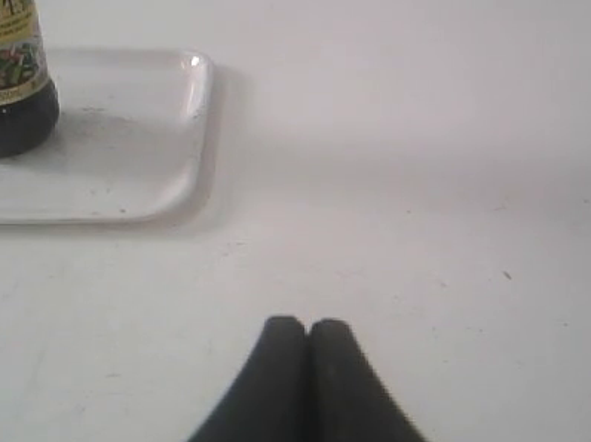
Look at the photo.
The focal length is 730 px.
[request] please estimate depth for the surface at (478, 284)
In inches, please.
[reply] 14.2 in.
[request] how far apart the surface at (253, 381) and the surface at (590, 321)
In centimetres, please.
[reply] 28.7 cm.
